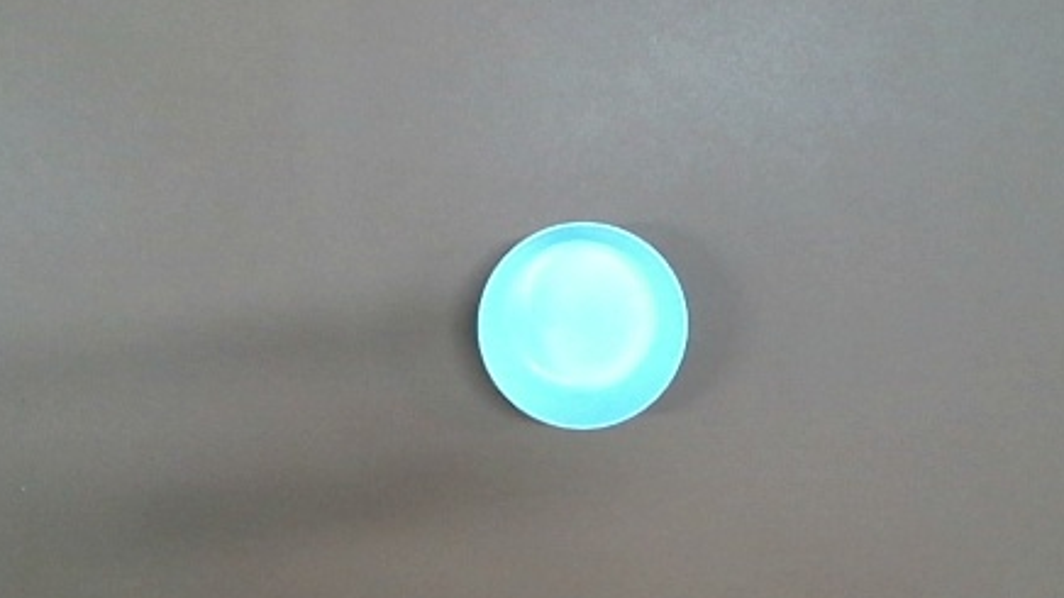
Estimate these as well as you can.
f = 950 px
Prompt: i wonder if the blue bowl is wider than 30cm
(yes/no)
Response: no

